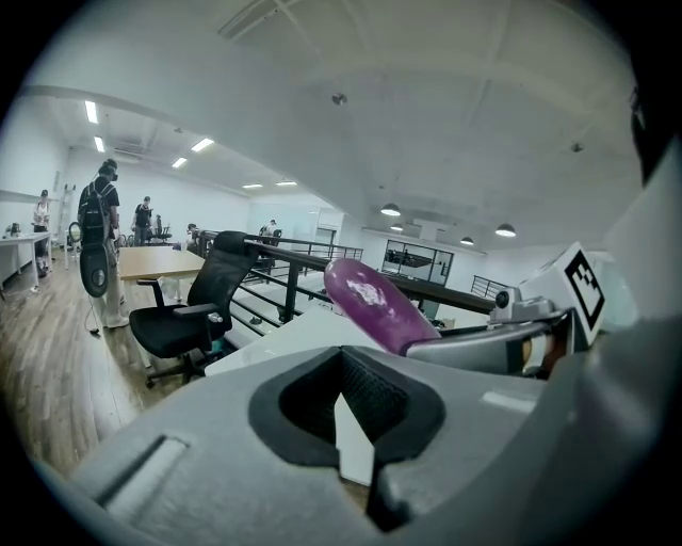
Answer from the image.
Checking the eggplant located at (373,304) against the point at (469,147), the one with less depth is the eggplant located at (373,304).
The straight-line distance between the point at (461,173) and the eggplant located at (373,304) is five hundred sixteen centimetres.
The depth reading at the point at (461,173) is three hundred twenty-five centimetres.
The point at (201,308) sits sixty-six centimetres from the camera.
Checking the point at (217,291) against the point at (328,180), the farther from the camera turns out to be the point at (328,180).
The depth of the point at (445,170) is three hundred thirty-five centimetres.
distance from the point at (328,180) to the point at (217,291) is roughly three hundred sixty-four centimetres
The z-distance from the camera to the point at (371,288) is thirteen centimetres.
